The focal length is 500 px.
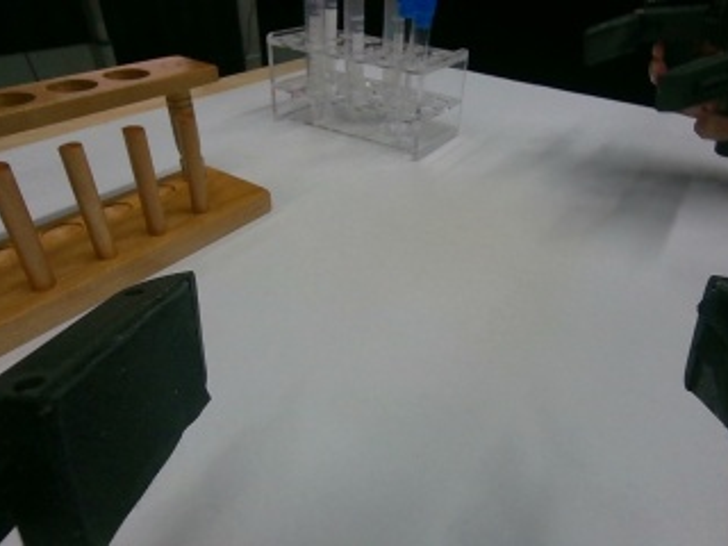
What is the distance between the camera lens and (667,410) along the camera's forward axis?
0.650 feet

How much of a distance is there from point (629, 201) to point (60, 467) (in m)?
0.38

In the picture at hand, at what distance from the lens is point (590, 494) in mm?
169

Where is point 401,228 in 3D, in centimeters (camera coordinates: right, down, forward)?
(2.5, -2.8, 31.6)

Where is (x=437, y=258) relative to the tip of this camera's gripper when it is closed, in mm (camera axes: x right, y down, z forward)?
(26, -16, 177)

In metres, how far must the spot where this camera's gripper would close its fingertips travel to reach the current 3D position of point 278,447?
0.10

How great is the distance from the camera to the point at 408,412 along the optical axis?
0.20 metres

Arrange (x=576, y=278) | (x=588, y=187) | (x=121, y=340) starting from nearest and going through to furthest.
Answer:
(x=121, y=340)
(x=576, y=278)
(x=588, y=187)

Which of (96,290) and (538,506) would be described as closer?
(538,506)

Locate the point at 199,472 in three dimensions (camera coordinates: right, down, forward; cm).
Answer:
(-5.8, 7.1, 17.8)

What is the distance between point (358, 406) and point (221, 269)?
120 mm

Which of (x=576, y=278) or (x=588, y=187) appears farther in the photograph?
(x=588, y=187)

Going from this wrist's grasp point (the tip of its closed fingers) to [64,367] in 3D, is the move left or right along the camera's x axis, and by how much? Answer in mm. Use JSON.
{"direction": "left", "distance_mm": 53}

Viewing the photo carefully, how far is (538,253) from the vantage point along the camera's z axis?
29.4cm

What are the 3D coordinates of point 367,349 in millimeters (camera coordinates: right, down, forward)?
(2, 35, 228)

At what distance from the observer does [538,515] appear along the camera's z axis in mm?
163

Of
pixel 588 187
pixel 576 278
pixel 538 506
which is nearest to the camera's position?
pixel 538 506

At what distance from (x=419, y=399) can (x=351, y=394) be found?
0.03m

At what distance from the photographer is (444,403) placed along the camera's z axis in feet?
0.67

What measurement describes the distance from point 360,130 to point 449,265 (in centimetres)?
21.0

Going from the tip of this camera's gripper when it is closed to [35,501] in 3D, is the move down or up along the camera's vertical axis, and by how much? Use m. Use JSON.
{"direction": "down", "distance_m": 0.019}

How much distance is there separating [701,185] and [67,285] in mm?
440

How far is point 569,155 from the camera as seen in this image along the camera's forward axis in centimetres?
42.1

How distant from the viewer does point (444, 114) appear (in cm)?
46.8

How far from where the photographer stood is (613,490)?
0.17 metres

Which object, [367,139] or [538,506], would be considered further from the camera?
[367,139]

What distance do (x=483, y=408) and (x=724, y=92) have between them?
0.24 metres
